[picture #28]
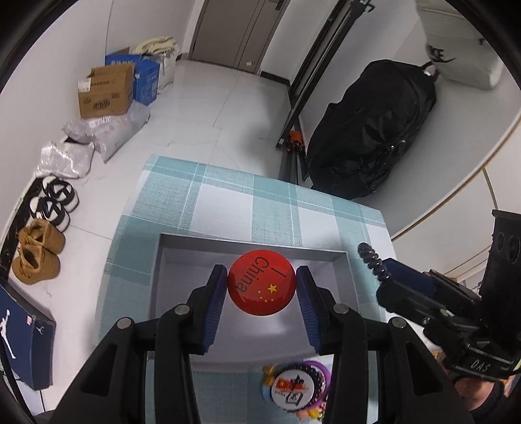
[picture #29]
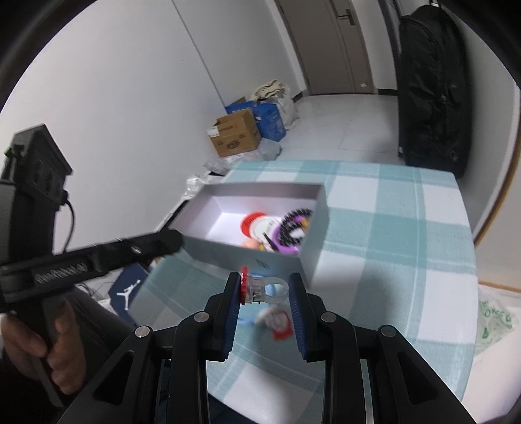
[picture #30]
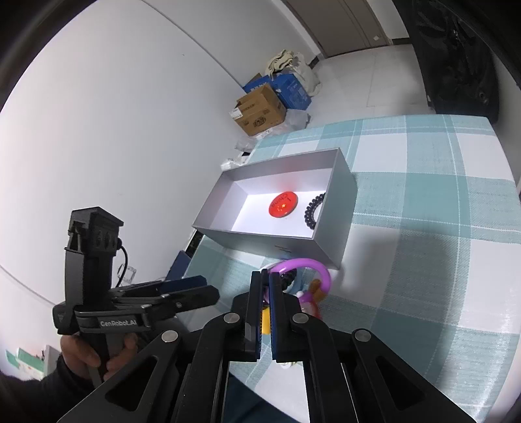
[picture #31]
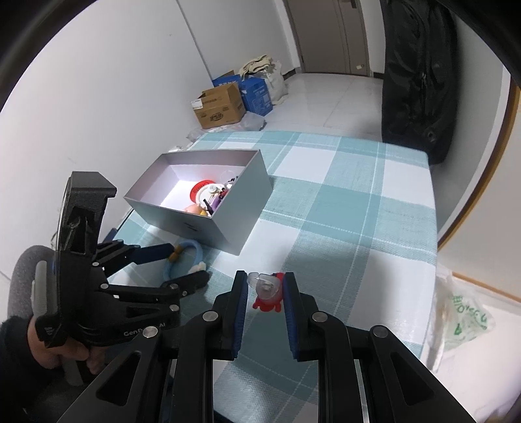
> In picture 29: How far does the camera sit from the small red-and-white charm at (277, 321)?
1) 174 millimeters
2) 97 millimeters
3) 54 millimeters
1
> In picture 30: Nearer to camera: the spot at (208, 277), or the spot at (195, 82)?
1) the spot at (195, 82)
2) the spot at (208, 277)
2
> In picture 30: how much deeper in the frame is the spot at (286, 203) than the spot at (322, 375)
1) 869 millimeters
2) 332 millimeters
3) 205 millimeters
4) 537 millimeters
3
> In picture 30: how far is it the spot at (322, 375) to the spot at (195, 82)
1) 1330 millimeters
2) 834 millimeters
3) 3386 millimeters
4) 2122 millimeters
1
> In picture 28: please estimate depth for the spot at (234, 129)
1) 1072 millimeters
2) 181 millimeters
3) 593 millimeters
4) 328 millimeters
1
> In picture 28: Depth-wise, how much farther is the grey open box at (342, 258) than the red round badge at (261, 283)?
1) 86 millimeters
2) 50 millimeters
1
